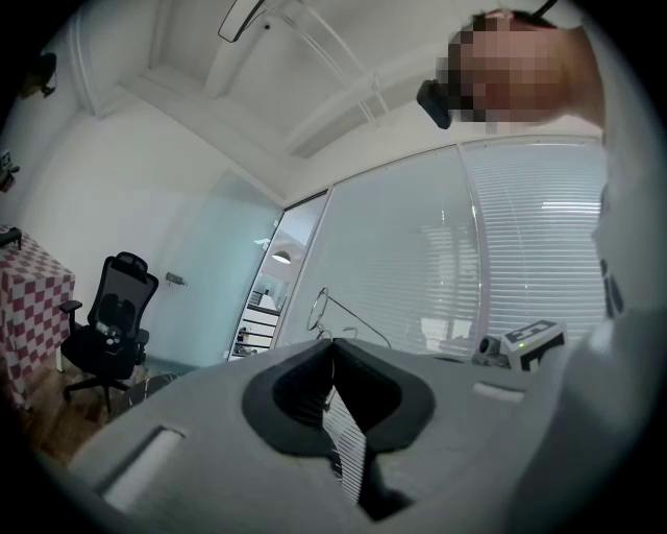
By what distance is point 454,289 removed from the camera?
548 mm

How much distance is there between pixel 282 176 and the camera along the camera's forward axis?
7.503 ft

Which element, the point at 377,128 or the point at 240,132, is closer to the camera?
the point at 377,128

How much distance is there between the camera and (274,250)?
2.242m

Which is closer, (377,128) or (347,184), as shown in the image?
(347,184)

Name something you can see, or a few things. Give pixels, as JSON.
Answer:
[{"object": "glasses", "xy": [355, 313]}]

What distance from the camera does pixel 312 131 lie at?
204.1 cm

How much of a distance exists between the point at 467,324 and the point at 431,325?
13.9cm

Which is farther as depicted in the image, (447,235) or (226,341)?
(226,341)

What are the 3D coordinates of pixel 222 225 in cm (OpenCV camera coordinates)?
(-129.8, -47.8, 159.1)

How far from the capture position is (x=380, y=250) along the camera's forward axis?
0.854 meters

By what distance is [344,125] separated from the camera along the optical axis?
1895mm

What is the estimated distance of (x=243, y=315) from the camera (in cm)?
177.3

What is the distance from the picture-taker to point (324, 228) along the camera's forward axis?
1266 millimetres

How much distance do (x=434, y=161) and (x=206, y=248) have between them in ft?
7.344

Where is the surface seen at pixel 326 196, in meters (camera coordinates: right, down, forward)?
(-0.067, -0.691, 1.473)

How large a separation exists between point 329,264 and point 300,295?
0.315m

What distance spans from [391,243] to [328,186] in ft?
3.503
